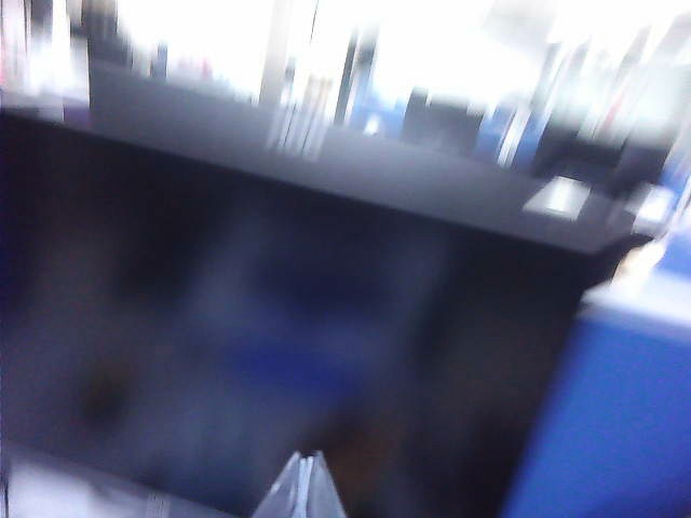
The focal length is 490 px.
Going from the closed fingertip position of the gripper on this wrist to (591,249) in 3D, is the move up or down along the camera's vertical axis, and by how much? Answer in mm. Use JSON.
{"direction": "up", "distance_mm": 42}

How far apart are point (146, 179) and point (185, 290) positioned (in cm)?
9.3

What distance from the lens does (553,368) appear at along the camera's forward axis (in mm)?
374

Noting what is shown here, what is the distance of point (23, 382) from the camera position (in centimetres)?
46.9

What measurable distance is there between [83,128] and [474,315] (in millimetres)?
320

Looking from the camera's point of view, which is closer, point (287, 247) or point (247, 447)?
point (287, 247)

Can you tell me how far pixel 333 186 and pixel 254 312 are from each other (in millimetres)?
127

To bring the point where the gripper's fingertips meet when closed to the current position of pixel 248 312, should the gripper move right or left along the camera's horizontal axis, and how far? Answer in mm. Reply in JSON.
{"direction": "left", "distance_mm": 75}

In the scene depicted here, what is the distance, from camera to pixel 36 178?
1.255ft

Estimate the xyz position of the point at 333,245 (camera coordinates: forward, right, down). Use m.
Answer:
(0.366, -0.014, -0.009)

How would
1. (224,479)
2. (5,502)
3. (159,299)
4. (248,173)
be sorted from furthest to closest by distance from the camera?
(5,502)
(224,479)
(159,299)
(248,173)

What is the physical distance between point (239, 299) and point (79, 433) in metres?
0.238

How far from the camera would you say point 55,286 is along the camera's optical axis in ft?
1.382

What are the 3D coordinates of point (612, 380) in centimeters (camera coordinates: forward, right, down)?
(47.8, 25.3, 11.9)

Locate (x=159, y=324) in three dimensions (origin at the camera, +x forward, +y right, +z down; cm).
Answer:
(42.0, -16.4, 5.7)

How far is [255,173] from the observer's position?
0.355 metres

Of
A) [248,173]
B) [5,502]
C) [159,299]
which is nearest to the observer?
[248,173]

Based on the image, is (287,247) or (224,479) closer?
(287,247)

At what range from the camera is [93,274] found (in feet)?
1.345

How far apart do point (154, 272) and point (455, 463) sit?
29.9cm

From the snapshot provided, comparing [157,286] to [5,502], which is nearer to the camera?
[157,286]

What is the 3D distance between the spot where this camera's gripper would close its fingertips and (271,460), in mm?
397

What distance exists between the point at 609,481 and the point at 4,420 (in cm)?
62.4

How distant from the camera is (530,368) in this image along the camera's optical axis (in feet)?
1.237

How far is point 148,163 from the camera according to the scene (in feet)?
1.193

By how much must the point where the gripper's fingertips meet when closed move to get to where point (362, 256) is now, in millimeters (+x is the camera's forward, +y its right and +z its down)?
(270, 17, -38)

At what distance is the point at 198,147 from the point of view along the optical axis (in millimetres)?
357
